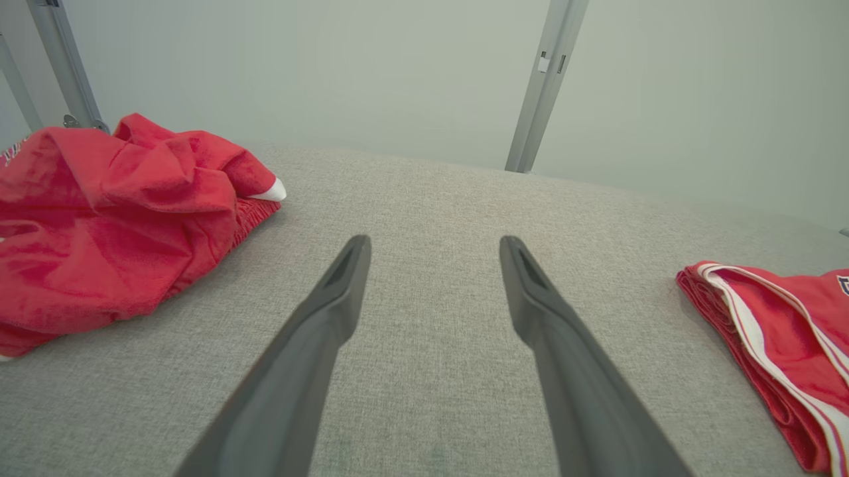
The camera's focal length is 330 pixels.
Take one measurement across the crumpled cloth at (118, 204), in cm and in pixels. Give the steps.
Actual size ≈ 11.0 cm
Edges: (93, 128), (154, 309)
Apparent size = √((154 − 93)² + (309 − 128)²) = 191 px
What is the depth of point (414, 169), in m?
0.42
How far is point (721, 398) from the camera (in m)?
0.20
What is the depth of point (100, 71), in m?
0.68
